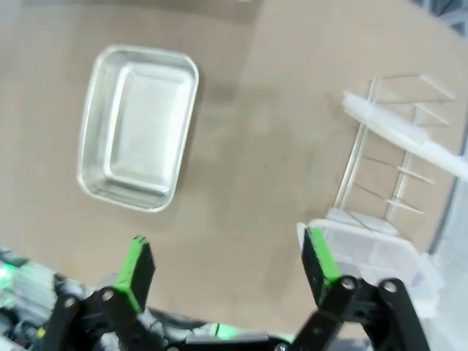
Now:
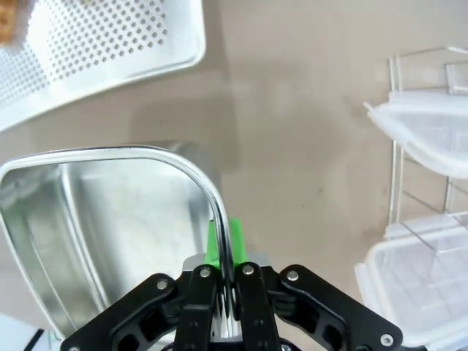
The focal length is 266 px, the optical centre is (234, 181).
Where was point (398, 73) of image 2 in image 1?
[376, 90]
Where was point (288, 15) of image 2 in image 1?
[308, 18]
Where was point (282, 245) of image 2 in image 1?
[238, 194]
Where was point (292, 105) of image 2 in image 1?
[286, 81]
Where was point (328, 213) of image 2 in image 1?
[285, 179]
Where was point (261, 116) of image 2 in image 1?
[259, 80]
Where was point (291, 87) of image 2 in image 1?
[290, 68]
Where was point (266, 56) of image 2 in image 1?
[280, 39]
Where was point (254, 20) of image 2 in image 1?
[281, 11]
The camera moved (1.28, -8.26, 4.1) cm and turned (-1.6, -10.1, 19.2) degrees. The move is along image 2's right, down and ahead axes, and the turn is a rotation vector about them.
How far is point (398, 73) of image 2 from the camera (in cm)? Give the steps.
In image 1: (376, 90)
Lens distortion: too large to triangulate
Depth ≈ 24.0 cm
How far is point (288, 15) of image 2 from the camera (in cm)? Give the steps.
In image 1: (308, 18)
Lens distortion: too large to triangulate
Depth ≈ 23.8 cm
